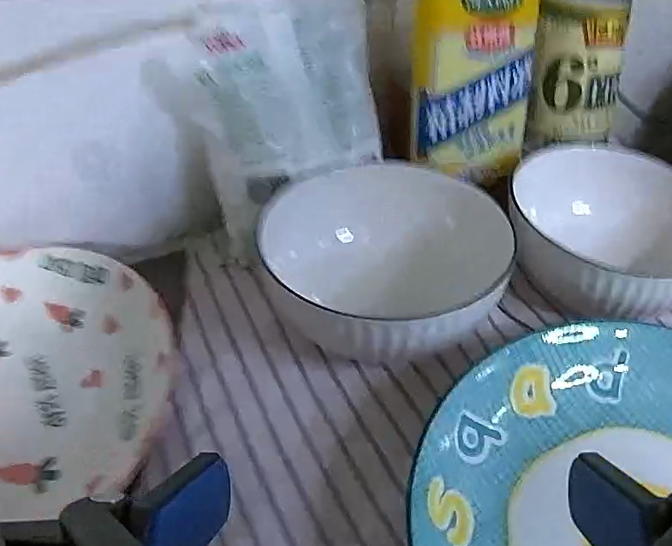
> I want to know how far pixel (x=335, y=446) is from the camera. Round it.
Roughly 29 centimeters from the viewpoint.
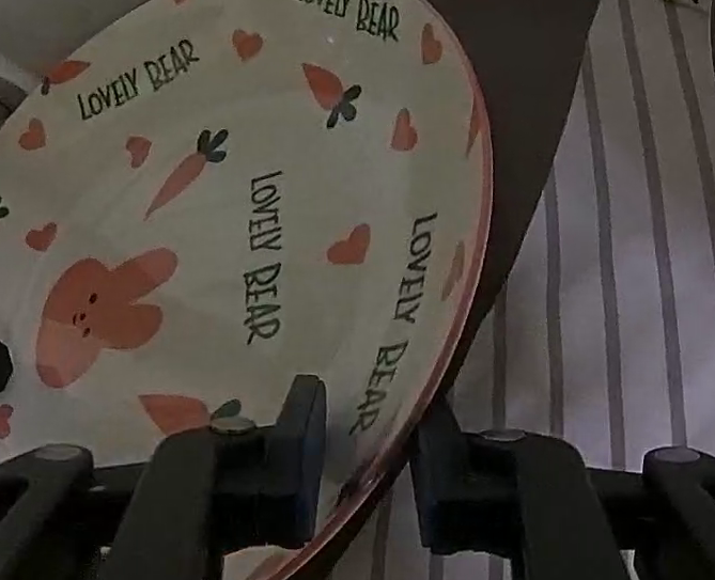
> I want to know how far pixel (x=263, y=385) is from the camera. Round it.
Roughly 18 centimeters from the viewpoint.
